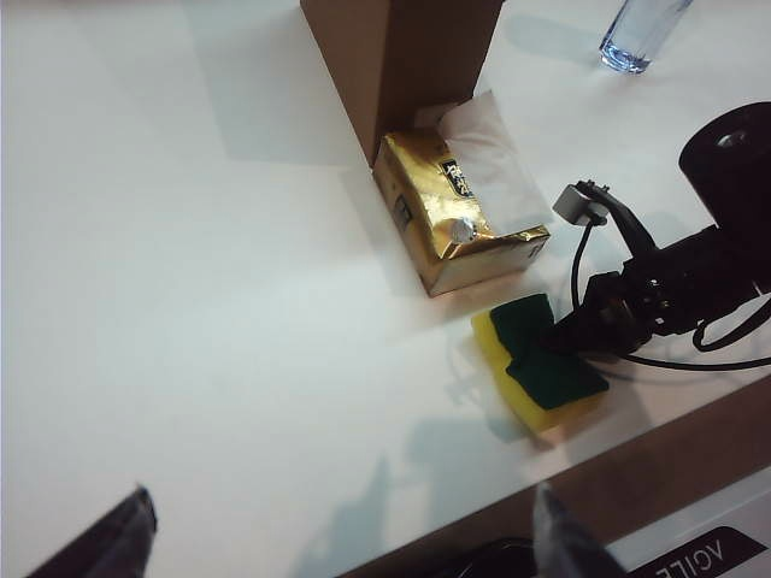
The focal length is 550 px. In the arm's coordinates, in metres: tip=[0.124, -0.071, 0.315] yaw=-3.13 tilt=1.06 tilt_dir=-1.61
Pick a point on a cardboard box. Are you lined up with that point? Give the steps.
Cardboard box: pixel (392, 62)
Where the gripper would land if lowered vertically: below the picture
Offset right in the picture ≈ 0.016 m
Offset up in the picture ≈ 0.347 m
Picture right, in the arm's axes = (cos(yaw), sin(yaw)) = (cos(-3.13), sin(-3.13)) = (-1.000, -0.012)
Picture up, in the arm's axes = (-sin(yaw), cos(yaw)) = (0.012, -1.000)
Move = offset right × picture right + offset up × picture up = 0.016 × (-1.000, -0.012) + 0.347 × (0.012, -1.000) = (-0.012, -0.347) m
New position = tip + move = (0.124, -0.071) + (-0.012, -0.347) = (0.112, -0.418) m
Length of the move = √((-0.012)² + (-0.347)²) = 0.347 m
Lined up (within 0.02 m)? 0.347 ≥ 0.02, so no
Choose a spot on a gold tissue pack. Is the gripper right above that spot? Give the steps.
Gold tissue pack: pixel (457, 216)
Where the gripper would land if lowered vertically: below the picture
Offset right in the picture ≈ 0.077 m
Offset up in the picture ≈ 0.259 m
Picture right, in the arm's axes = (cos(yaw), sin(yaw)) = (cos(-3.13), sin(-3.13)) = (-1.000, -0.012)
Picture up, in the arm's axes = (-sin(yaw), cos(yaw)) = (0.012, -1.000)
Move = offset right × picture right + offset up × picture up = 0.077 × (-1.000, -0.012) + 0.259 × (0.012, -1.000) = (-0.074, -0.260) m
New position = tip + move = (0.124, -0.071) + (-0.074, -0.260) = (0.050, -0.331) m
Length of the move = √((-0.074)² + (-0.260)²) = 0.270 m
Lined up (within 0.02 m)? 0.270 ≥ 0.02, so no
